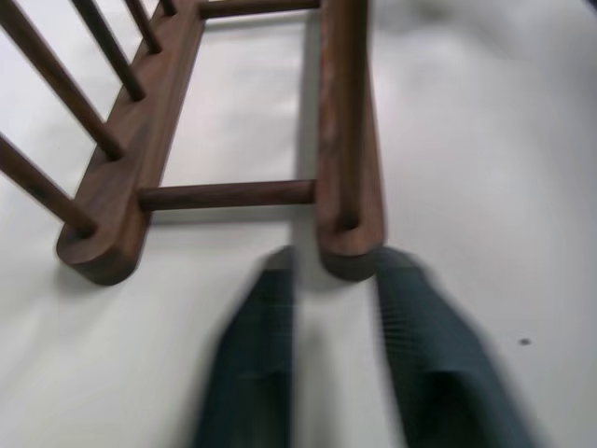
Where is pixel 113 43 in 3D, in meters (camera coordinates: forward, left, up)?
(0.161, 0.081, 0.079)

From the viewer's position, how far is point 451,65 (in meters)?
0.190

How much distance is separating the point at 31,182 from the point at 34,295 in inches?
2.32

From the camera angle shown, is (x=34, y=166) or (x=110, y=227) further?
(x=110, y=227)

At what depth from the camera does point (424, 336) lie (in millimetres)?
65

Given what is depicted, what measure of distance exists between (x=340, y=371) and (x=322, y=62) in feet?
0.485

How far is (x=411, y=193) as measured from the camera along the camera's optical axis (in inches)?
5.93

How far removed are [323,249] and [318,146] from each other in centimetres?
4.7

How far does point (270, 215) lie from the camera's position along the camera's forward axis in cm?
15.4

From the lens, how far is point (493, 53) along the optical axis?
0.192 meters

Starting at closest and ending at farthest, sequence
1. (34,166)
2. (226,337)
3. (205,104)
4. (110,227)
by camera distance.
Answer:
(226,337) < (34,166) < (110,227) < (205,104)

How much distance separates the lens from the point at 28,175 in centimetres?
11.3

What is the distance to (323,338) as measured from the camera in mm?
124

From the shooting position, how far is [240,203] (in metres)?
0.147

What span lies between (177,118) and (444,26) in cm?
15.8

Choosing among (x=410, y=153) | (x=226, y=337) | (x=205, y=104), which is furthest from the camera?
(x=205, y=104)

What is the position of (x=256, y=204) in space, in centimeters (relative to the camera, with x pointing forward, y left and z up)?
(14.8, 1.7, 0.8)

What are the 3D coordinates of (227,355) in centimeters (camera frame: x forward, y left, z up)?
(6.5, 1.3, -2.3)

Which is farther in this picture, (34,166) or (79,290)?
(79,290)

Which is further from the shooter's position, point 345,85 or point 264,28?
point 264,28

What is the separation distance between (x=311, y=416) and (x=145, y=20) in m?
0.193

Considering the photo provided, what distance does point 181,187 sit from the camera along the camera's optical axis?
0.150 meters

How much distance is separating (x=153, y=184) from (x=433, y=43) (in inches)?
6.52
